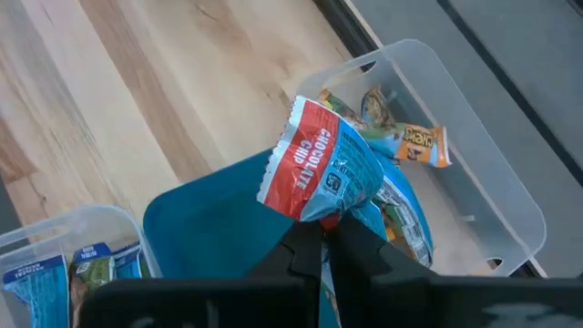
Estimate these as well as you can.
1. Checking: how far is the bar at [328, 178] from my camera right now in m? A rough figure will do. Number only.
0.09
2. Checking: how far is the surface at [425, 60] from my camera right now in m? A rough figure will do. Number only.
0.27
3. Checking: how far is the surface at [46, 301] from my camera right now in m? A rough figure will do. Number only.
0.19
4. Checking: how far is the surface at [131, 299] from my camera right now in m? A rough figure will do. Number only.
0.04
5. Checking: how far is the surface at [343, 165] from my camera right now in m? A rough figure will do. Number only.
0.09
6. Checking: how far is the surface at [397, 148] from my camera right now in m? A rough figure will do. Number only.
0.26
